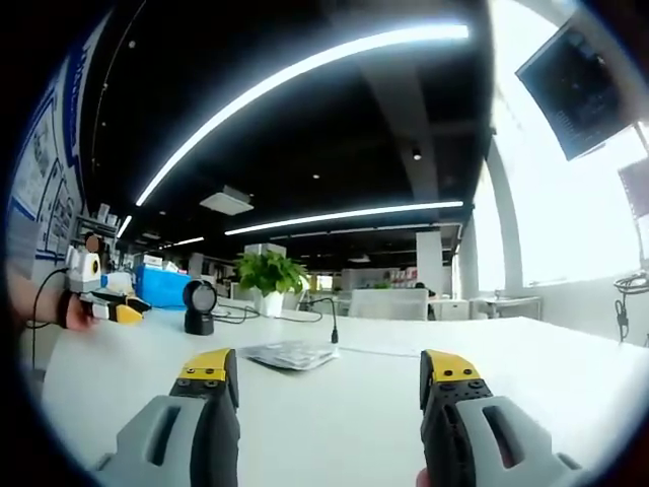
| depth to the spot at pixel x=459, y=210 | 4.07 meters |
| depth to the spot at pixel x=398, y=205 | 4.00 meters |
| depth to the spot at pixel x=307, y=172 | 3.33 meters |
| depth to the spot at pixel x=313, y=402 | 0.21 meters |
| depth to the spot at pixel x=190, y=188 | 3.52 meters |
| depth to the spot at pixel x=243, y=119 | 2.16 meters |
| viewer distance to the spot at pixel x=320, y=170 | 3.25 meters |
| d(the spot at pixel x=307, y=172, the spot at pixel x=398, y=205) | 1.83 meters |
